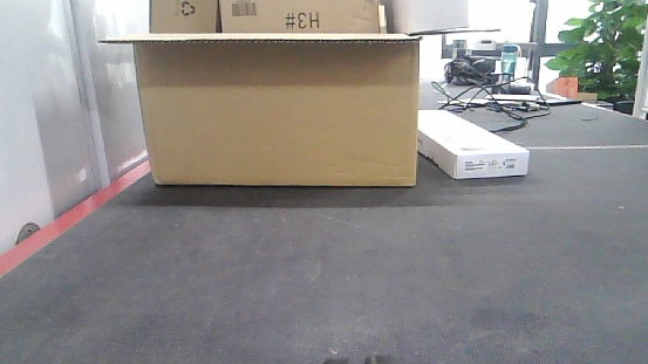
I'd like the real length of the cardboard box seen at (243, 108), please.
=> 17.6 inches
